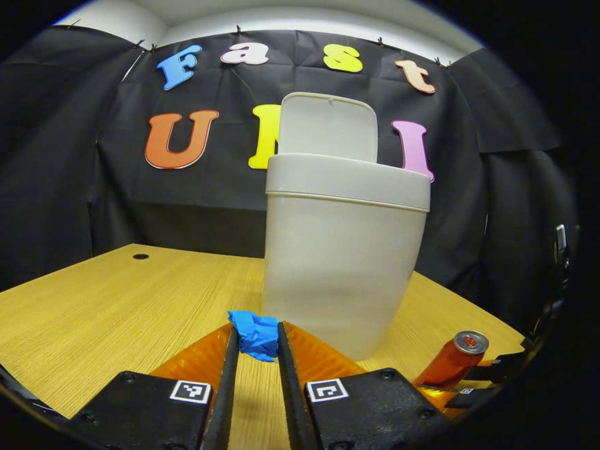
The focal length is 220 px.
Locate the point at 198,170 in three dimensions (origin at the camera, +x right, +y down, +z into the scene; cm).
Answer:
(-35.0, -22.5, 69.8)

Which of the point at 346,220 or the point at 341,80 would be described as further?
the point at 341,80

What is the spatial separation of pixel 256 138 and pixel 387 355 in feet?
2.578

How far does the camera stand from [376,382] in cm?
6.2

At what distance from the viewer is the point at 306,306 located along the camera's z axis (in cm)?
22.9

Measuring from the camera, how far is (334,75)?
72.9 centimetres

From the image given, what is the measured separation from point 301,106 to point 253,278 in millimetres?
462

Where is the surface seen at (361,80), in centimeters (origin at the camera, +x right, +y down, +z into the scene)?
(30.5, -70.6, 73.7)

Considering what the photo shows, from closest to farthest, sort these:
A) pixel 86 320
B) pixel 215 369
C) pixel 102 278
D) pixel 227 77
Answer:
pixel 215 369
pixel 86 320
pixel 102 278
pixel 227 77

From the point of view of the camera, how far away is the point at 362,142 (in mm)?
385

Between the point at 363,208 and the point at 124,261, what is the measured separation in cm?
62.2

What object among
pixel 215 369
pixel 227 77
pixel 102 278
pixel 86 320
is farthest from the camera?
pixel 227 77

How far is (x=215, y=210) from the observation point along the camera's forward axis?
27.70 inches

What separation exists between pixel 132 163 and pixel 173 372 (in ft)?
2.995

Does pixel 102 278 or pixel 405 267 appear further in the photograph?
pixel 102 278

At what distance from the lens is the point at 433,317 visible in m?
0.375

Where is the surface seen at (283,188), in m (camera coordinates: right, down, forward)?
(-0.015, -0.040, 0.208)

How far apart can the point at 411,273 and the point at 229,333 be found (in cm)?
21.3

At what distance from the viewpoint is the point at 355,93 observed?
74.4cm

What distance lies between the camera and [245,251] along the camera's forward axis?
2.399ft

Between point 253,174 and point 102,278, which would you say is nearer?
point 102,278

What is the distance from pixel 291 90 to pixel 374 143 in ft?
1.855

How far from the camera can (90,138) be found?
0.525m
